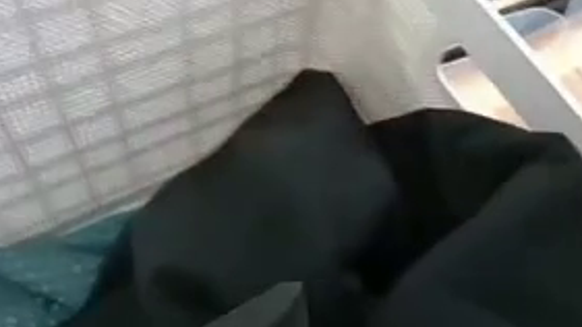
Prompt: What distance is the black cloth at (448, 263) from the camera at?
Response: About 24.2 centimetres from the camera.

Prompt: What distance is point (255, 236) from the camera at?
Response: About 32.2 centimetres from the camera.

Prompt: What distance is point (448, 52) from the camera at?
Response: About 31.0 centimetres from the camera.

